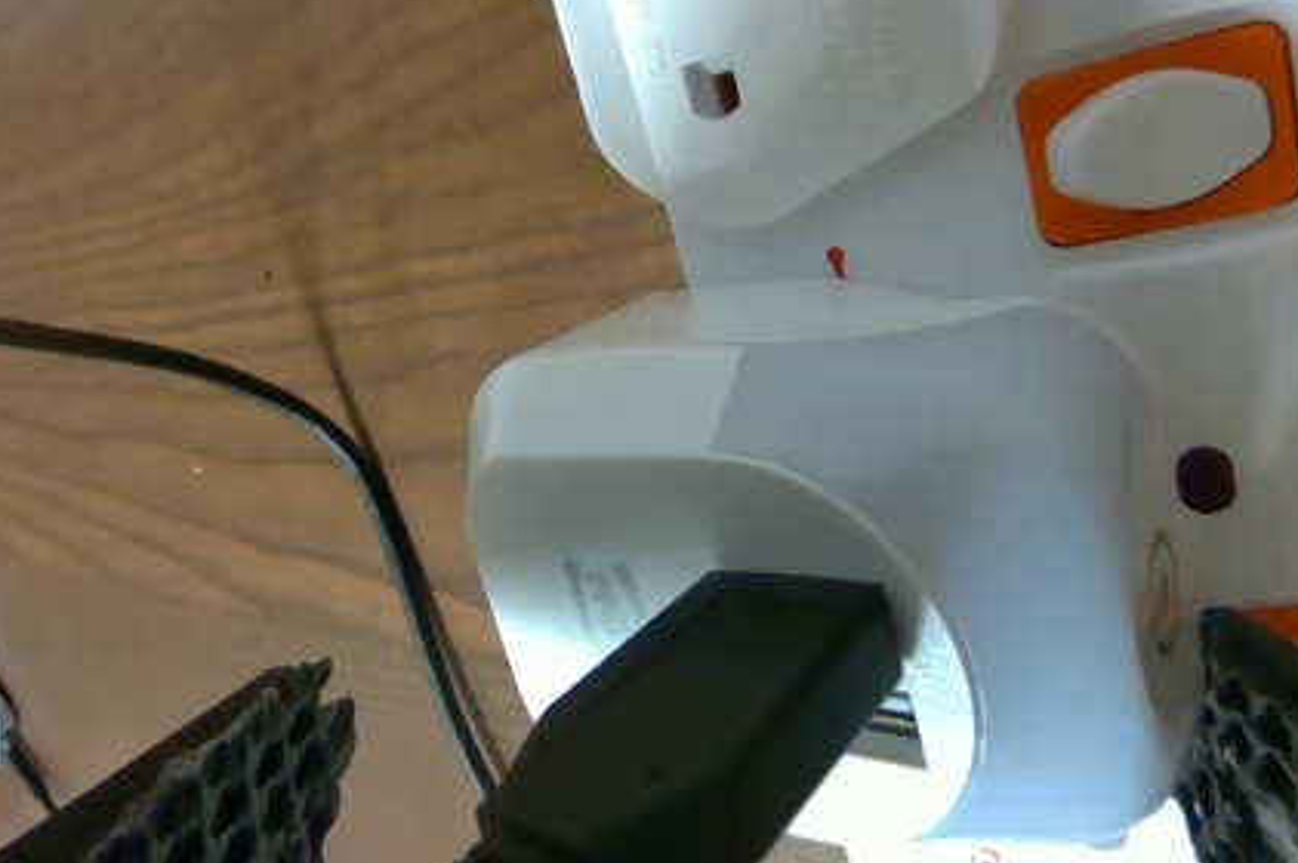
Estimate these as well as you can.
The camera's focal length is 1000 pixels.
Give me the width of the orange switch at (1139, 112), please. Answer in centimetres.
Something like 1.5 centimetres.

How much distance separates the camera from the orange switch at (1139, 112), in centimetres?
Around 8.5 centimetres.

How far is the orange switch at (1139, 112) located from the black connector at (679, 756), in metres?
Around 0.065 metres.

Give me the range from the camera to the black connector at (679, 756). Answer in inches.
Roughly 2.3 inches.

